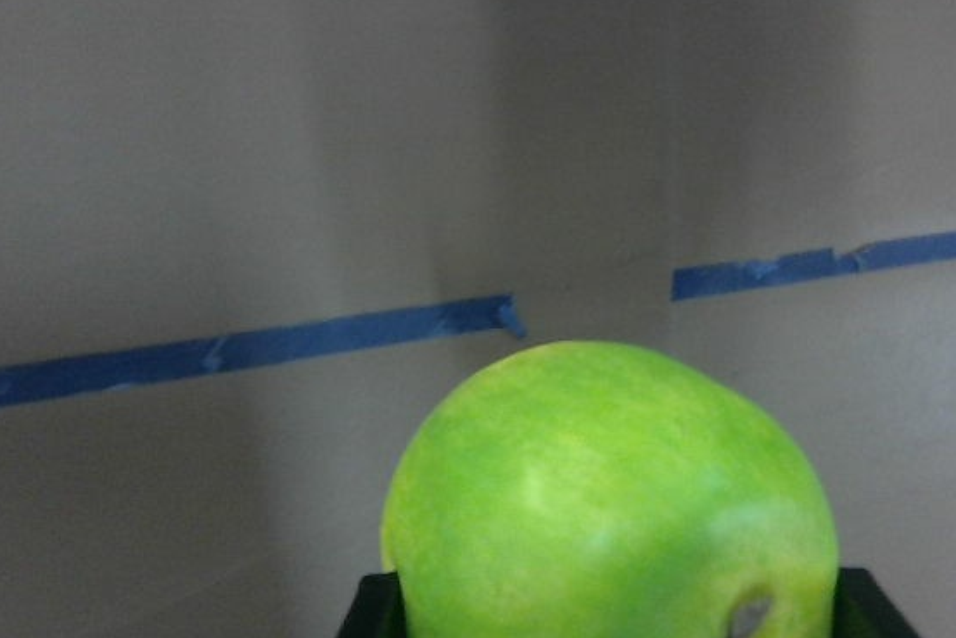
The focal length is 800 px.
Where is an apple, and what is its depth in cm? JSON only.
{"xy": [604, 535], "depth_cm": 13.1}
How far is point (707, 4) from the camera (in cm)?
23.1
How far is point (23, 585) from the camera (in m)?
0.208
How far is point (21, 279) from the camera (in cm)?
19.3
